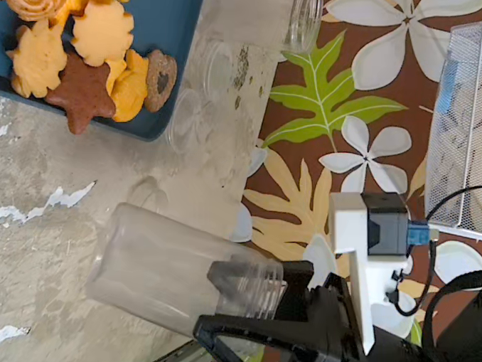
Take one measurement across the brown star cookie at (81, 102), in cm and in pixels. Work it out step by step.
Physical span ≈ 4.4 cm
Opposite edges: (69, 127), (99, 66)
Apparent span = √((99 - 69)² + (127 - 66)²) = 68 px
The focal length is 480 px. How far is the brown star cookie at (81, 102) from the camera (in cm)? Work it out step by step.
Distance from the camera = focal length · physical span / apparent span = 480 · 4.4 / 68 = 31.1 cm
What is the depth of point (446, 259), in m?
0.737
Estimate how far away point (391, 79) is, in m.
0.808
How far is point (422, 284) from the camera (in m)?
0.742
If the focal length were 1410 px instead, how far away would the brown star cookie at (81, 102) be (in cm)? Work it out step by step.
Distance from the camera = focal length · physical span / apparent span = 1410 · 4.4 / 68 = 91.2 cm
